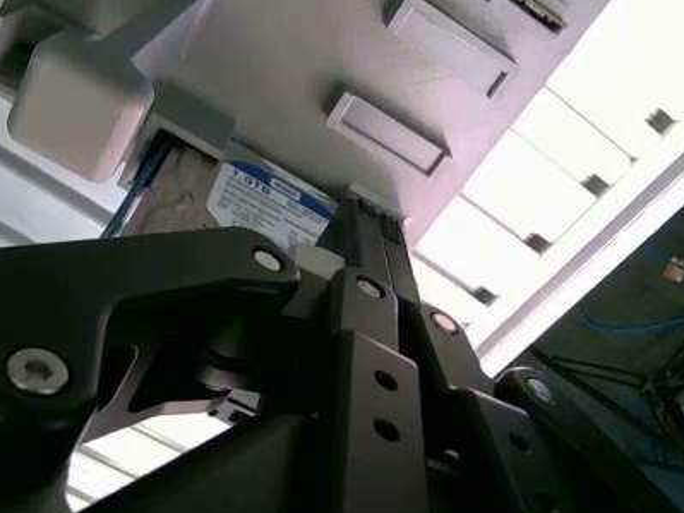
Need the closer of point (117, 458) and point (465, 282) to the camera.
Point (465, 282)

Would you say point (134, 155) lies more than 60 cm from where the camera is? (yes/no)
No

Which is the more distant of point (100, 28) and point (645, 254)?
Point (645, 254)

